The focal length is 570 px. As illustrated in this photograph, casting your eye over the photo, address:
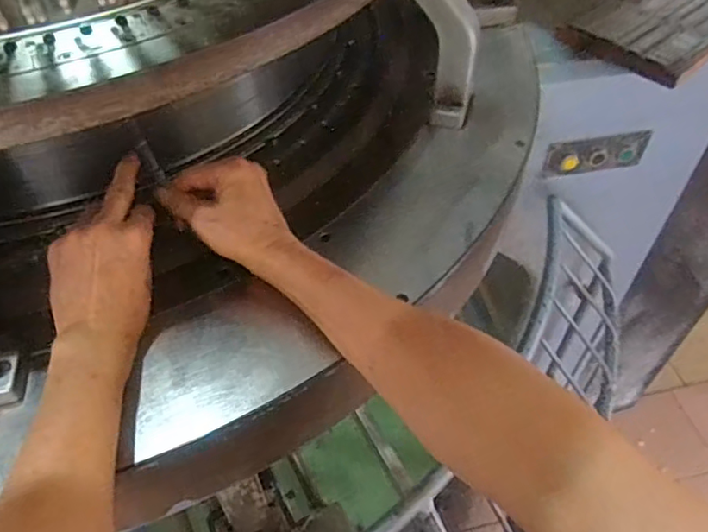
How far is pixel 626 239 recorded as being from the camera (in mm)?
1078

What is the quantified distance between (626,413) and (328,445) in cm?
94.4

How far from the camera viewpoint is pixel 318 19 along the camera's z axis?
17.92 inches

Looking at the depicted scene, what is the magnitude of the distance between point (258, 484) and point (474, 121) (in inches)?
21.19

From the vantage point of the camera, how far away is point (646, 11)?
31.52 inches

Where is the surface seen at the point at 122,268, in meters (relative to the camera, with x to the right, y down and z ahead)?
(-0.174, 0.002, 0.427)

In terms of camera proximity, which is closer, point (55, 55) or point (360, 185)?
point (55, 55)

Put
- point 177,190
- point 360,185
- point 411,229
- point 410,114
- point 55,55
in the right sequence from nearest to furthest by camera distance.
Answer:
point 55,55 < point 177,190 < point 411,229 < point 360,185 < point 410,114

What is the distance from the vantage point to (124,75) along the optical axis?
0.376 metres

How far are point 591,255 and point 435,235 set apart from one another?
1.777 feet

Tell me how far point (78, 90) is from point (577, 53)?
2.149 feet

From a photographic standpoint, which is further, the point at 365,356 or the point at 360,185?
the point at 360,185

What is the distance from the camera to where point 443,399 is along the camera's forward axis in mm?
367

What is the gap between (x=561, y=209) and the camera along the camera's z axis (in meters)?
0.875

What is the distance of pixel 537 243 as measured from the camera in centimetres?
96.2

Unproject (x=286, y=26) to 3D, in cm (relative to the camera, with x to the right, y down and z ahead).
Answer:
(-5.1, -18.2, 43.3)

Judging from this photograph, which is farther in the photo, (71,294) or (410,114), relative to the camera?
(410,114)

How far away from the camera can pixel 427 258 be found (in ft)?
1.705

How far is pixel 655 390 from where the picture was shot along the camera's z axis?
177.3cm

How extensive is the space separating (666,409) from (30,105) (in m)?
1.879

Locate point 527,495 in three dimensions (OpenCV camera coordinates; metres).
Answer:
(0.100, 0.133, 0.334)

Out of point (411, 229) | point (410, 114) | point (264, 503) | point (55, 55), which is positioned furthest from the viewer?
point (264, 503)

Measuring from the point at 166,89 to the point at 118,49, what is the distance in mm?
42
